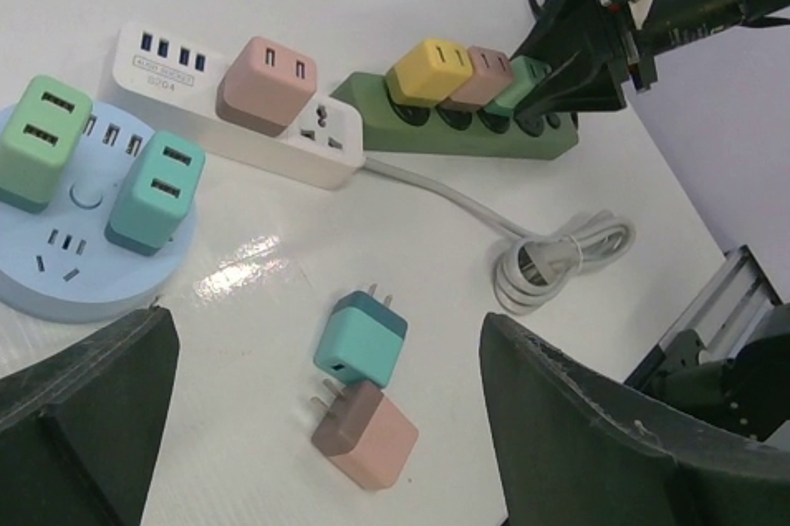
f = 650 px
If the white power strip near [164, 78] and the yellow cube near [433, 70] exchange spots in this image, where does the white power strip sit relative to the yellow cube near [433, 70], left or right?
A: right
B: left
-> A
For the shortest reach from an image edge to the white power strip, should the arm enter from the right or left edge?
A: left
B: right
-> A
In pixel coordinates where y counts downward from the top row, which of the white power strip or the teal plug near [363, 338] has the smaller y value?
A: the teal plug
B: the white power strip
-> B
